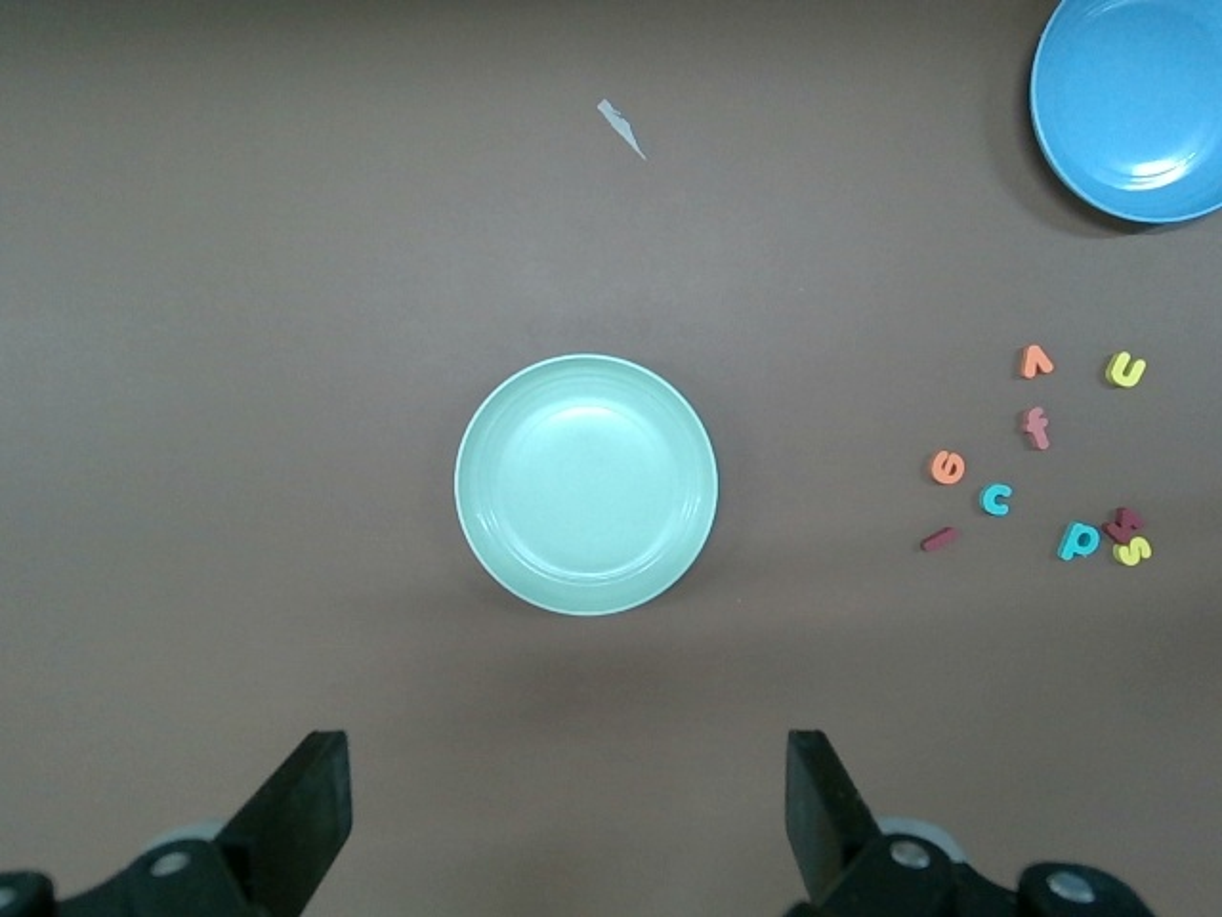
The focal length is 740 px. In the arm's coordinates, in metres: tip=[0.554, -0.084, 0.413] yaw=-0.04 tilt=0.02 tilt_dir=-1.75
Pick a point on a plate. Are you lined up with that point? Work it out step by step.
Plate: pixel (587, 467)
Going straight down, the gripper lands at: (605, 489)
Error right in the image ≈ -0.015 m
Error up in the image ≈ 0.017 m
Image right, in the arm's axes = (cos(yaw), sin(yaw)) = (cos(-0.04), sin(-0.04)) = (0.999, -0.040)
Image up, in the arm's axes = (-sin(yaw), cos(yaw)) = (0.040, 0.999)
Move = error right · image right + error up · image up = -0.015 · (0.999, -0.040) + 0.017 · (0.040, 0.999) = (-0.014, 0.018) m
New position = tip + move = (0.554, -0.084) + (-0.014, 0.018) = (0.540, -0.066) m
Distance to move = √((-0.014)² + 0.018²) = 0.023 m
Lined up (within 0.02 m)? 0.023 ≥ 0.02, so no
